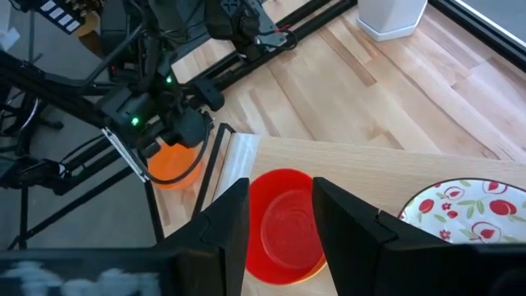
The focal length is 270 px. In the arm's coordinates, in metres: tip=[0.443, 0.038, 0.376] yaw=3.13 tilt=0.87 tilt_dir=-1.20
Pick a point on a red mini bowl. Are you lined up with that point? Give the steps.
Red mini bowl: at (285, 258)
Where the gripper would land if it went straight down: (365, 251)
Offset right in the image ≈ -0.078 m
Offset up in the image ≈ -0.015 m
Image right, in the arm's axes = (cos(yaw), sin(yaw)) = (cos(3.13), sin(3.13)) = (-1.000, 0.012)
Image up, in the arm's axes = (-sin(yaw), cos(yaw)) = (-0.012, -1.000)
Move = offset right * image right + offset up * image up = -0.078 * (-1.000, 0.012) + (-0.015) * (-0.012, -1.000) = (0.078, 0.014) m
New position = tip + move = (0.443, 0.038) + (0.078, 0.014) = (0.521, 0.052) m
Distance to move = sqrt(0.078^2 + 0.014^2) = 0.079 m
Lined up (within 0.02 m)? 0.079 >= 0.02, so no
